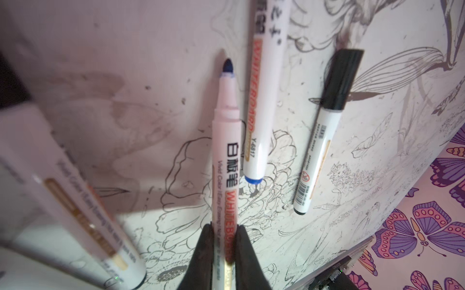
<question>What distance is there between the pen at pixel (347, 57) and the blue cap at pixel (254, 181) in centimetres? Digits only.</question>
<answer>8.8</answer>
